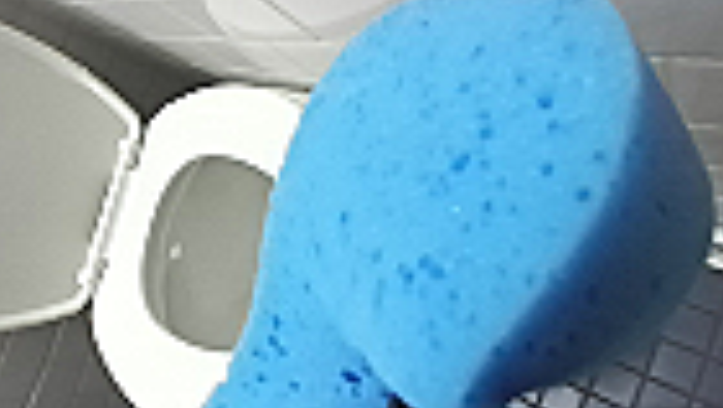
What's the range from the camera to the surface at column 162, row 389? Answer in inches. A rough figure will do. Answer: Roughly 17 inches.
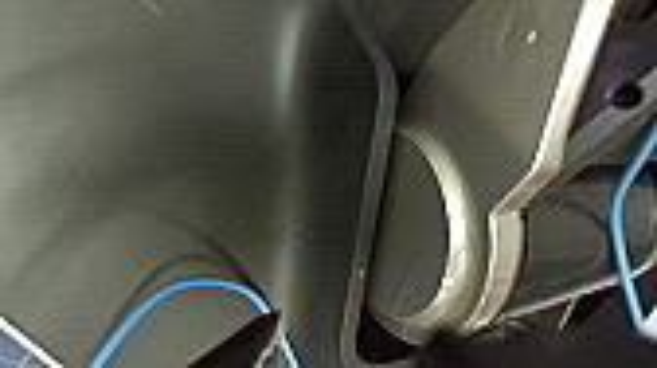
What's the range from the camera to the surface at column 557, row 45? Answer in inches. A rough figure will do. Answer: Roughly 5 inches.
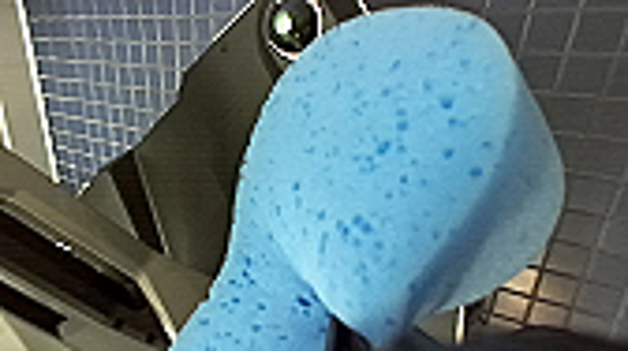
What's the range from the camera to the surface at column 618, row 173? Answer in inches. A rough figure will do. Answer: Roughly 17 inches.
